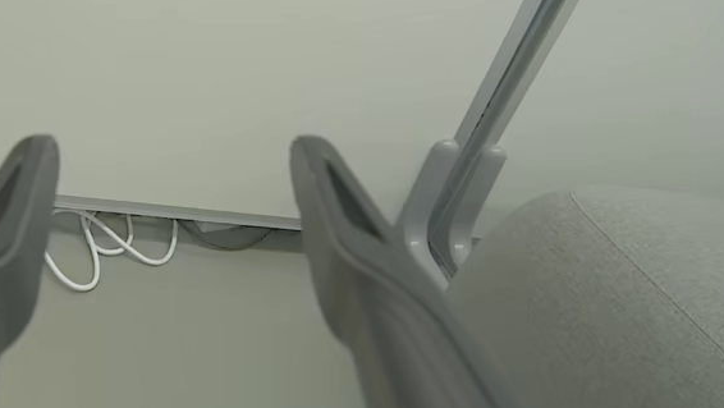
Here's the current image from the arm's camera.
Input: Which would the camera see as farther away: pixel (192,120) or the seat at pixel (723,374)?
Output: Pixel (192,120).
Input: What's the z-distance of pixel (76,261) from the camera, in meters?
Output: 0.768 meters.
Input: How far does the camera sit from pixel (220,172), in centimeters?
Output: 81.0 centimeters.
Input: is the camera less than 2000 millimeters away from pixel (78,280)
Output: Yes.
